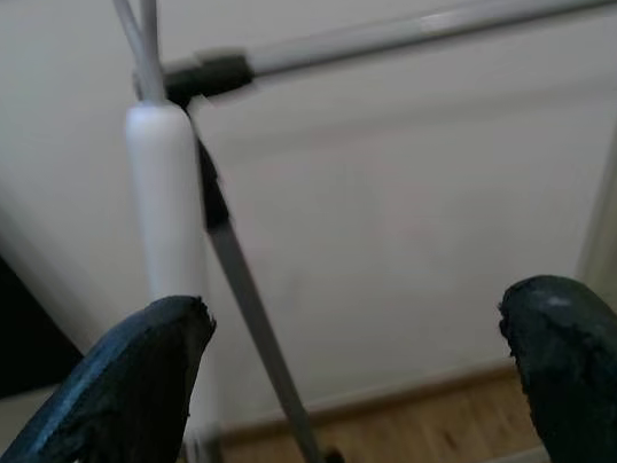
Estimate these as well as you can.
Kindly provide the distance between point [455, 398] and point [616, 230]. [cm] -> Approximately 42.5 centimetres.
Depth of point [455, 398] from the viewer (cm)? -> Approximately 91.5 centimetres.
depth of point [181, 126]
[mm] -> Approximately 170 millimetres.
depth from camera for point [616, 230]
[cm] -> Approximately 80.7 centimetres.
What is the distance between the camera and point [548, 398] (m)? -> Approximately 0.083 metres.
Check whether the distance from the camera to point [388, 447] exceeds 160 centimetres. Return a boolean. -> False
